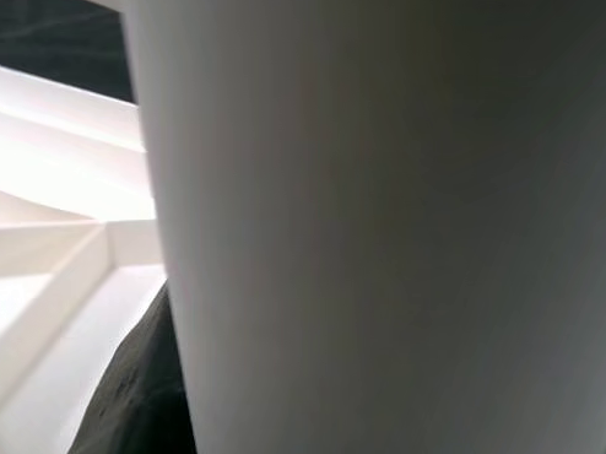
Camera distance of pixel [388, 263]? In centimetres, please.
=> About 5.3 cm.
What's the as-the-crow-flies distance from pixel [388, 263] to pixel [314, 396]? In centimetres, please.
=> About 2.1 cm.
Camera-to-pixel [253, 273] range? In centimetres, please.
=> About 5.8 cm.
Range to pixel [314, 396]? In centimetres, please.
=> About 6.3 cm.
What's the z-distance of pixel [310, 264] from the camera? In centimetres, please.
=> About 5.5 cm.
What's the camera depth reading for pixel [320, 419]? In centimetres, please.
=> About 6.5 cm.
